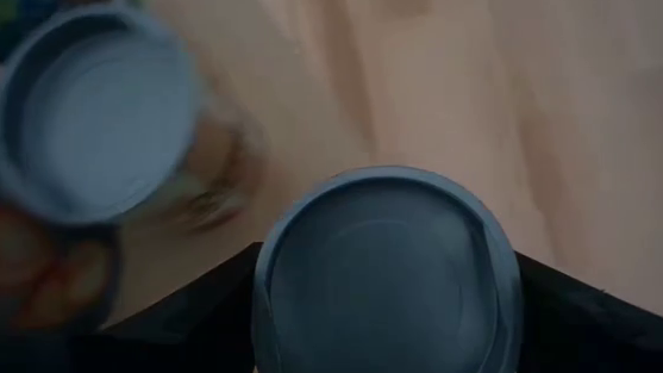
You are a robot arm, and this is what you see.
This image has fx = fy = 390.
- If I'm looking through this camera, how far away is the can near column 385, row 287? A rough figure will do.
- Close to 9 cm.
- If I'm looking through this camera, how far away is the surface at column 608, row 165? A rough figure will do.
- Close to 27 cm.
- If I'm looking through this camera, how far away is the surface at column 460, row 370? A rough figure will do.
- Close to 9 cm.
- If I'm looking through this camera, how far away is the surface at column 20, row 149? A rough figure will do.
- Close to 12 cm.
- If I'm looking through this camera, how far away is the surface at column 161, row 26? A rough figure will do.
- Close to 12 cm.
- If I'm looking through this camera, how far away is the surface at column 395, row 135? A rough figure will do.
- Close to 31 cm.
